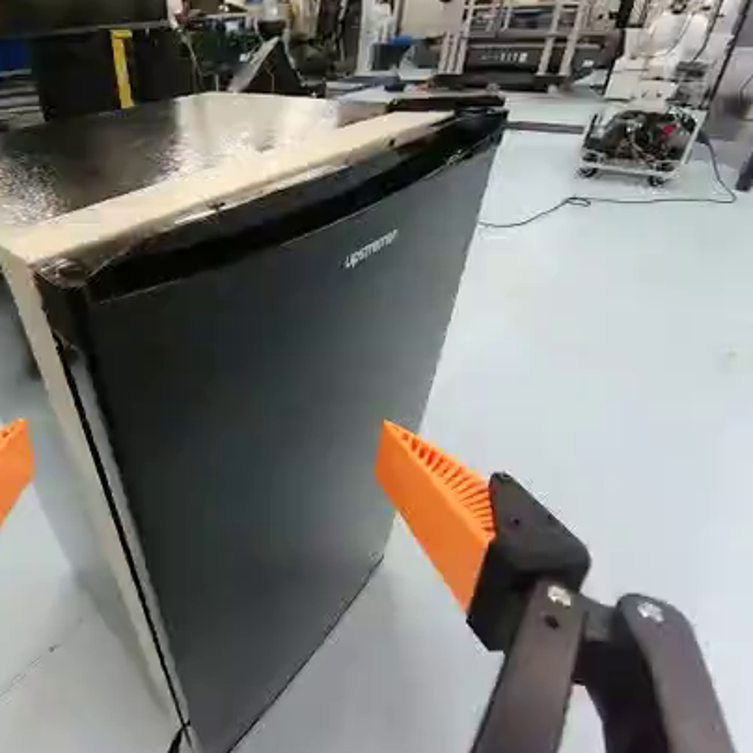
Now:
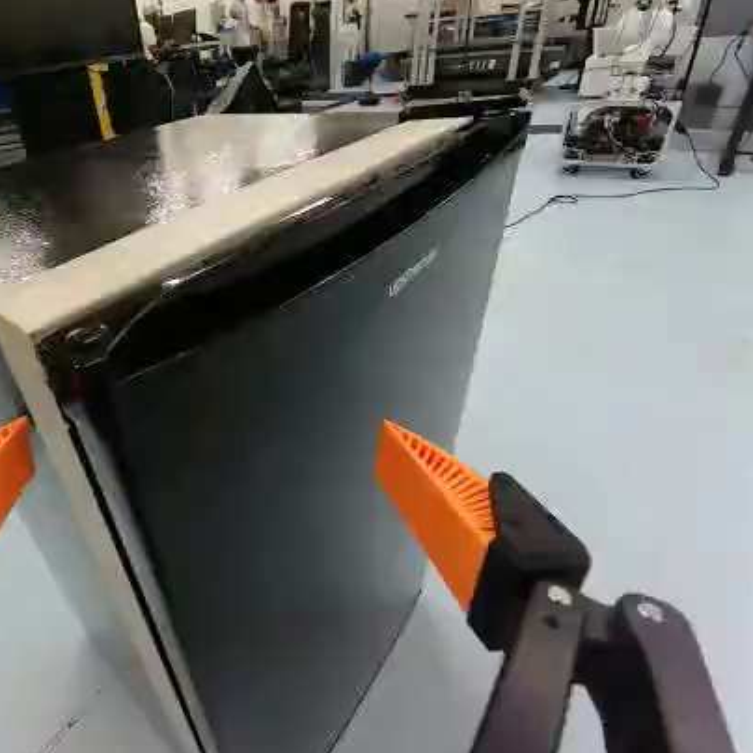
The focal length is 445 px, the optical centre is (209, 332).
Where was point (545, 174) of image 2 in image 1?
[561, 174]
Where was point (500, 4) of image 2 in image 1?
out of view
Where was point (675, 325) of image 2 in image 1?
[668, 333]
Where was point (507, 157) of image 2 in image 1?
[479, 154]
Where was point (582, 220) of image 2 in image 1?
[594, 224]
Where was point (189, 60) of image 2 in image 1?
[214, 31]
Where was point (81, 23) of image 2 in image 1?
out of view
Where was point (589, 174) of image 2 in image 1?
[607, 178]
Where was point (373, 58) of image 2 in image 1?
[403, 42]
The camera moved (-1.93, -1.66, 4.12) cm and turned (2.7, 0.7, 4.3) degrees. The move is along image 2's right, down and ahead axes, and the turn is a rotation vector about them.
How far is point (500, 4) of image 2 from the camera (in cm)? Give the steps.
Same point in image 1: out of view, so can't triangulate
Depth by eye ≈ 554.7 cm
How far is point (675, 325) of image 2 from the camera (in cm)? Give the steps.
Same point in image 1: (668, 333)
Lens distortion: too large to triangulate
Depth by eye ≈ 137.1 cm
